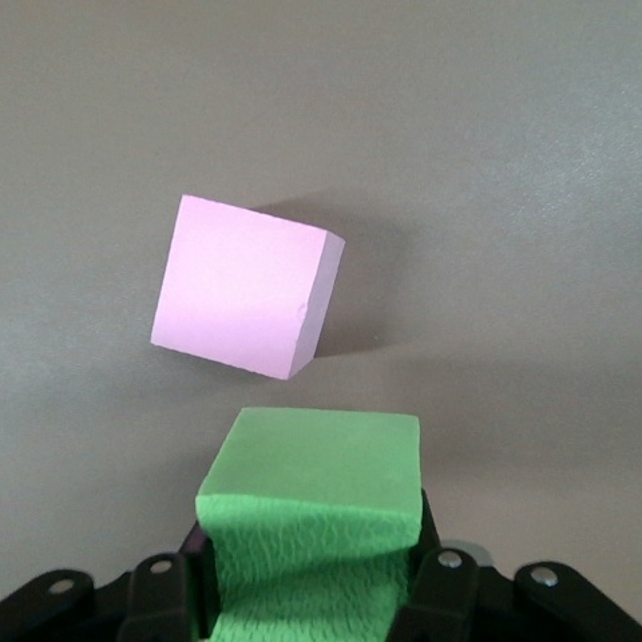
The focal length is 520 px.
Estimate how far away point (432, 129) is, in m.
0.244
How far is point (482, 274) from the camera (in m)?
0.247
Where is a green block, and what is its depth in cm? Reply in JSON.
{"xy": [310, 498], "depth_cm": 12.3}
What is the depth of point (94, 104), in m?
0.261
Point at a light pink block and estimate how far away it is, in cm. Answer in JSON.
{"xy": [250, 274], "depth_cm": 19.8}
